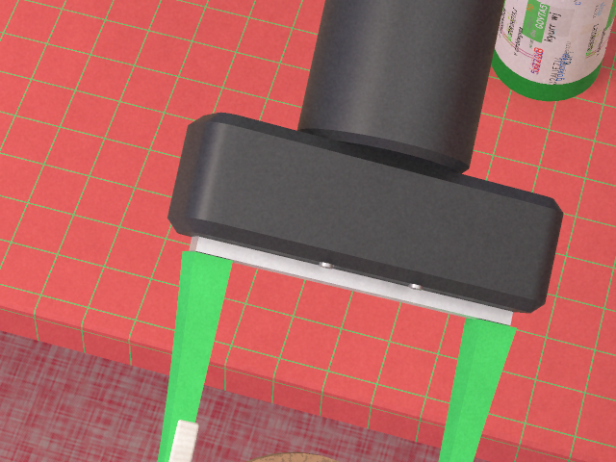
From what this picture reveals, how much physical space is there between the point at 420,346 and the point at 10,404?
94.8cm

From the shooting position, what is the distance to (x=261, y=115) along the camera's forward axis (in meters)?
1.020

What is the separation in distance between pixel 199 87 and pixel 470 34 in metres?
0.365

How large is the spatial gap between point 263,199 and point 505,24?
0.369m

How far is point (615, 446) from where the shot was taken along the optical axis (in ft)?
3.045

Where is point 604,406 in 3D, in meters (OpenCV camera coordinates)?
(0.140, 0.083, 0.939)

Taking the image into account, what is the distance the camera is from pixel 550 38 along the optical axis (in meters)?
0.987

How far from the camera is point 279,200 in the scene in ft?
2.189

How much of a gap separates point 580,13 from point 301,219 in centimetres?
34.5

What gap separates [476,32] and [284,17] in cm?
38.0

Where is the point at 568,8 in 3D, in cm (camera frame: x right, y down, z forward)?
(12.6, -10.8, 96.5)

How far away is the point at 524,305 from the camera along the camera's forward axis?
2.299 ft

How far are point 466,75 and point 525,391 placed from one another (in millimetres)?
295

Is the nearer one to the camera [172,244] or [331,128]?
[331,128]

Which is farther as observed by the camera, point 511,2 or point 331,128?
point 511,2

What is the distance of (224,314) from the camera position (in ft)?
3.141

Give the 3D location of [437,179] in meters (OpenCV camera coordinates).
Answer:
(0.045, -0.018, 0.687)

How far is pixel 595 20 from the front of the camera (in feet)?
3.213

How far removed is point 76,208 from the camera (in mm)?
986

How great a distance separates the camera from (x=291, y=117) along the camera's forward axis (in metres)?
1.020
